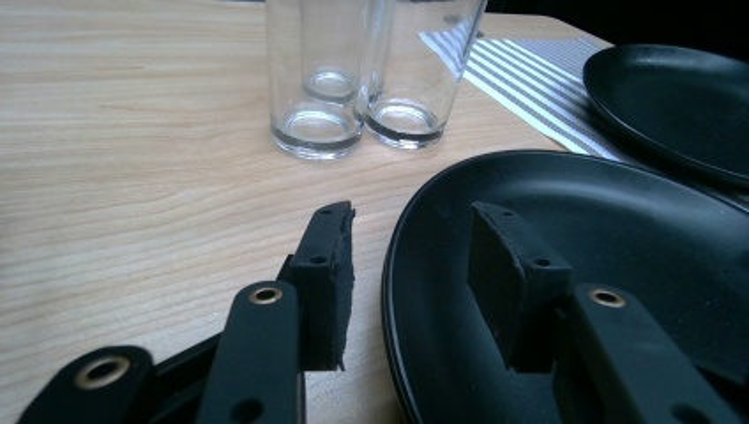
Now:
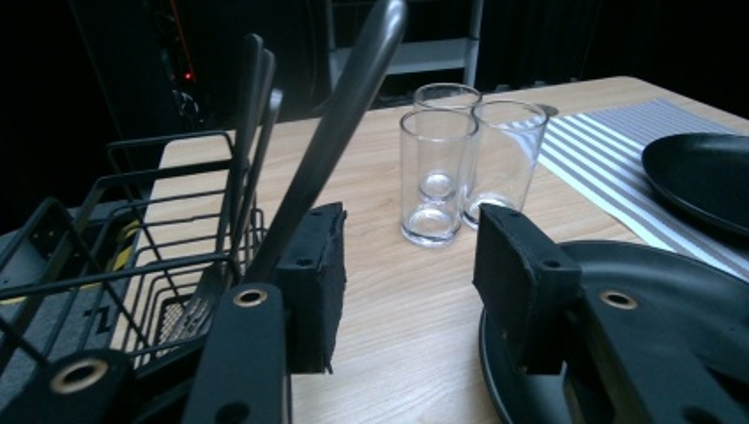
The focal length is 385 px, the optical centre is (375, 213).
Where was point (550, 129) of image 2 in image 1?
[475, 49]
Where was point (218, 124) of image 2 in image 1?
hidden
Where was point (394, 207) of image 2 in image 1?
[266, 107]
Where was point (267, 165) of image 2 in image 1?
[67, 38]
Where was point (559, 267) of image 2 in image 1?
on the gripper
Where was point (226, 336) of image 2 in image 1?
on the gripper
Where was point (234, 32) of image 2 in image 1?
out of view
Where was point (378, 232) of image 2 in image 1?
[235, 137]
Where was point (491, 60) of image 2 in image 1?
hidden
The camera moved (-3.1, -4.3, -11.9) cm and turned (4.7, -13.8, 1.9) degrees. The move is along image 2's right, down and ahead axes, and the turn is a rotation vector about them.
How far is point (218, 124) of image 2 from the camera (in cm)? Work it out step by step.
Match in image 1: hidden, so can't triangulate
Depth by eye ≈ 192.9 cm
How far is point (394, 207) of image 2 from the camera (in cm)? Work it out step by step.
Match in image 1: (266, 107)
Lens distortion: small
Without the rotation = (266, 107) rotated by (-4.7, 13.8, -1.9) degrees = (360, 146)
Shift in y = 146 - 207 = -61 px
Pixels from centre = 146 - 213 = -67 px
Depth = (focal length × move down - pixels from centre × move ahead) / shift = (385 × (-4.3) - (-67) × (-11.9)) / (-61) = (-1655.5 - 797.3) / (-61) = -2452.8 / (-61) = 40.2 cm
